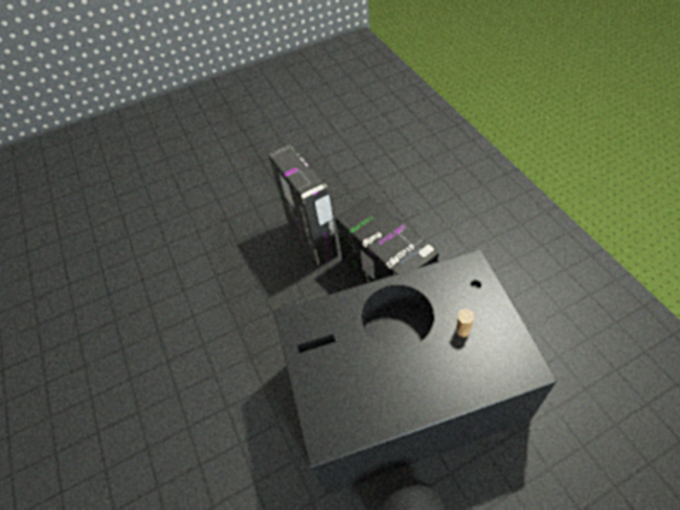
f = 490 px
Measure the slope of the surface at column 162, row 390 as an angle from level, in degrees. 0
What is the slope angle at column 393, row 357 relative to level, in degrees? 0
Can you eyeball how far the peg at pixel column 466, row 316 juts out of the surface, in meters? 0.018
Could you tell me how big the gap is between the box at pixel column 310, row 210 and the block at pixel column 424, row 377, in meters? 0.083
